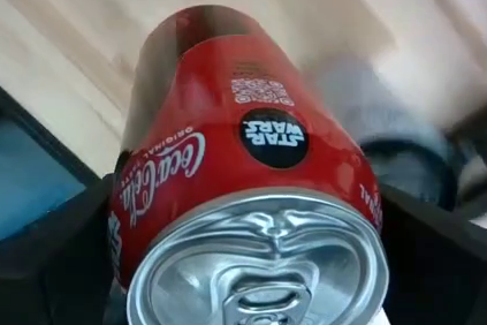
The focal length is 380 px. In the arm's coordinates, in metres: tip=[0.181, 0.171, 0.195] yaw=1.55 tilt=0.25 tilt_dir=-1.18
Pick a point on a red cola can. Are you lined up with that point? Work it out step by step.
Red cola can: pixel (244, 217)
Going straight down, the gripper lands at: (247, 194)
Error right in the picture ≈ 0.004 m
Error up in the picture ≈ 0.024 m (measured parallel to the ground, though from here the point appears below the landing spot)
Picture right, in the arm's axes = (cos(yaw), sin(yaw)) = (cos(1.55), sin(1.55)) = (0.021, 1.000)
Picture up, in the arm's axes = (-sin(yaw), cos(yaw)) = (-1.000, 0.021)
Move = error right × picture right + error up × picture up = 0.004 × (0.021, 1.000) + 0.024 × (-1.000, 0.021) = (-0.024, 0.005) m
Goal = tip + move = (0.181, 0.171) + (-0.024, 0.005) = (0.157, 0.176) m
Distance to move = √((-0.024)² + 0.005²) = 0.025 m
Lined up (within 0.02 m)? 0.025 ≥ 0.02, so no
